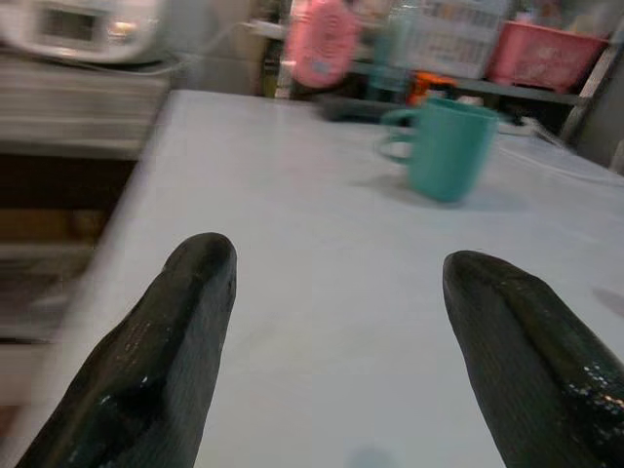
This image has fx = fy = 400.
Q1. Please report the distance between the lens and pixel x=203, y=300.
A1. Maybe 0.073 m.

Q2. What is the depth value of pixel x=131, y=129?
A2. Estimated at 0.467 m.

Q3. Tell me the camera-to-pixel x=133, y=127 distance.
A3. Pixel x=133, y=127 sits about 0.475 m away.

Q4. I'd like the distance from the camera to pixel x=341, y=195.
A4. Around 0.378 m.

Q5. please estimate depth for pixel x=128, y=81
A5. It's roughly 0.687 m from the lens.

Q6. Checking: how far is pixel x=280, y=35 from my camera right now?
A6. Estimated at 0.793 m.

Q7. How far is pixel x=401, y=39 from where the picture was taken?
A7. It's about 0.733 m away.

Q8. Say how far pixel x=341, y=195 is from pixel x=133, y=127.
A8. It's about 0.278 m.

